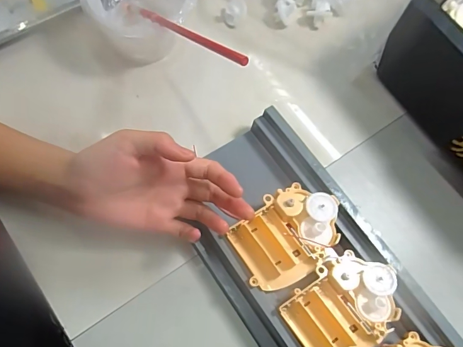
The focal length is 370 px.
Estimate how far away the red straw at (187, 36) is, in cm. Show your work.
Opposite edges: (139, 11), (248, 63)
Actual span ≈ 10.5 cm
Span in pixels = √((248 - 139)² + (63 - 11)²) = 121 px
Depth = focal length × actual span / span in pixels = 370 × 10.5 / 121 = 32.1 cm
